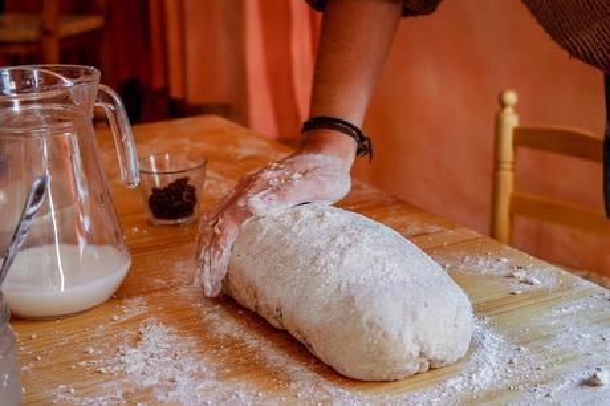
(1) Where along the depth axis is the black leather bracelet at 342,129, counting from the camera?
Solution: 1.45 m from the camera.
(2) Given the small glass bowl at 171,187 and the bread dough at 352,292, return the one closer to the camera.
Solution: The bread dough, I think.
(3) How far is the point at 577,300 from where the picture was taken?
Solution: Around 1.25 m.
